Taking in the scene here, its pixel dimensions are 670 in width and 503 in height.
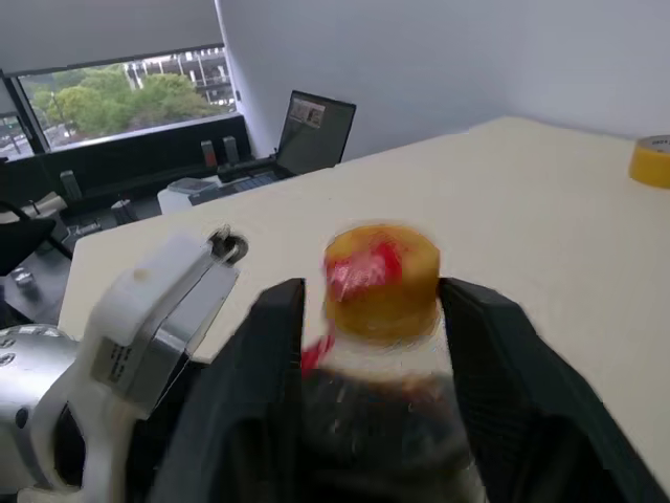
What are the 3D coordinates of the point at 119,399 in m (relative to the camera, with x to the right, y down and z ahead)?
(-0.058, 0.040, 0.112)

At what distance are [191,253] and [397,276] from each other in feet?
0.195

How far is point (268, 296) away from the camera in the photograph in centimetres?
8.8

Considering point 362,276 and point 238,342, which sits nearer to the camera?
point 238,342

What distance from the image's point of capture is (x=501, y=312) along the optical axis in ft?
0.253

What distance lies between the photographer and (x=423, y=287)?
0.322 ft

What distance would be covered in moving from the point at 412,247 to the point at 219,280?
0.186 ft

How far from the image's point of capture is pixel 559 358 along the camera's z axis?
0.069m

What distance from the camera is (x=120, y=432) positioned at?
0.118 meters

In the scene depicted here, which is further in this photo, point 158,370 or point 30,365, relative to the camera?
point 30,365

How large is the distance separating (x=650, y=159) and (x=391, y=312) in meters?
0.519

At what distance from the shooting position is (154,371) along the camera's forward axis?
10.7 centimetres

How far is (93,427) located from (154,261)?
50 millimetres

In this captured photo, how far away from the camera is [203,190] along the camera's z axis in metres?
0.980

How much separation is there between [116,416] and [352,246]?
0.266 feet

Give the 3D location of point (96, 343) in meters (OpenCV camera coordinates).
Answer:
(-0.059, 0.023, 0.103)

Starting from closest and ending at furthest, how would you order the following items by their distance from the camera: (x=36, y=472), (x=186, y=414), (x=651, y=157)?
(x=186, y=414) < (x=36, y=472) < (x=651, y=157)

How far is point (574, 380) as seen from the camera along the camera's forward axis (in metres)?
0.065

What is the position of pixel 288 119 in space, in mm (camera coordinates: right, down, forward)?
(-100, -316, 977)

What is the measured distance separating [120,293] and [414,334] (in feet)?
0.242

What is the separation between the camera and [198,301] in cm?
11.3

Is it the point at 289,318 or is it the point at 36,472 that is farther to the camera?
the point at 36,472

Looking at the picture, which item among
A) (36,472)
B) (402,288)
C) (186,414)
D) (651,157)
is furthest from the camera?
(651,157)
